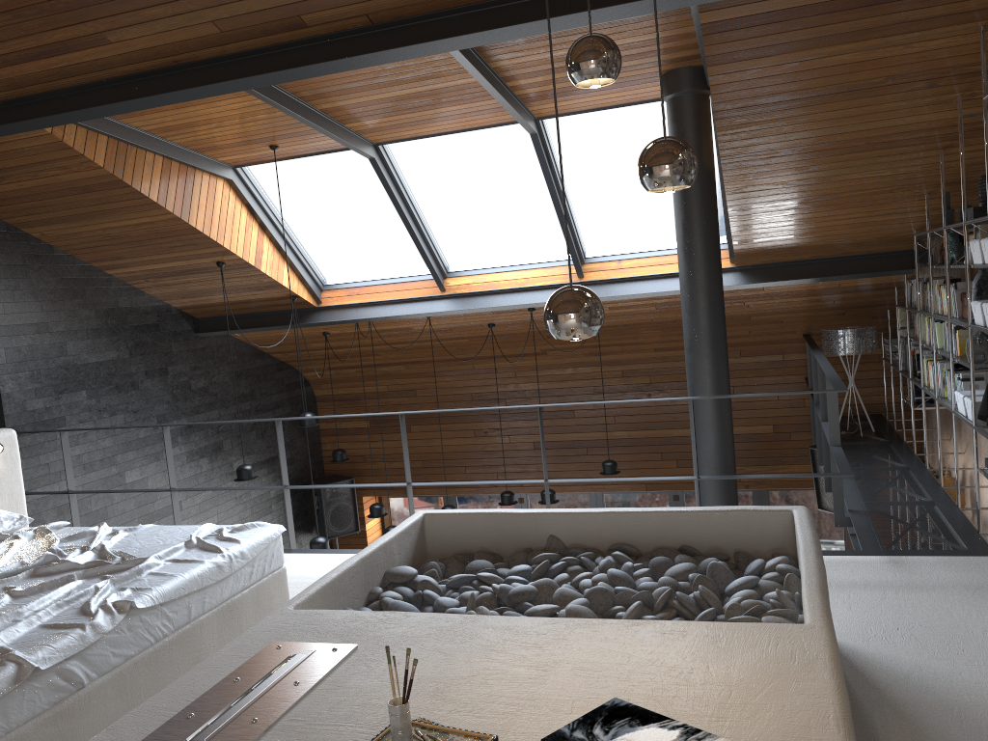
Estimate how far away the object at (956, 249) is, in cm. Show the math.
Edges: (953, 230), (956, 264)
True size ≈ 21.6 cm
Size in the image = sqrt((956 - 953)^2 + (264 - 230)^2) = 34 px
Focal length ≈ 860 px
Depth = focal length * true size / size in the image = 860 * 21.6 / 34 = 546.4 cm
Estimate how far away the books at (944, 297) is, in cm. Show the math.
Edges: (943, 281), (946, 315)
True size ≈ 24.2 cm
Size in the image = sqrt((946 - 943)^2 + (315 - 281)^2) = 34 px
Depth = focal length * true size / size in the image = 860 * 24.2 / 34 = 612.1 cm
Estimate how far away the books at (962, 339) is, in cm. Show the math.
Edges: (959, 325), (959, 357)
True size ≈ 21.0 cm
Size in the image = 357 - 325 = 32 px
Depth = focal length * true size / size in the image = 860 * 21.0 / 32 = 564.4 cm
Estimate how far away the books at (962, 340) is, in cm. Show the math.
Edges: (961, 327), (963, 355)
True size ≈ 18.0 cm
Size in the image = sqrt((963 - 961)^2 + (355 - 327)^2) = 28 px
Depth = focal length * true size / size in the image = 860 * 18.0 / 28 = 552.9 cm
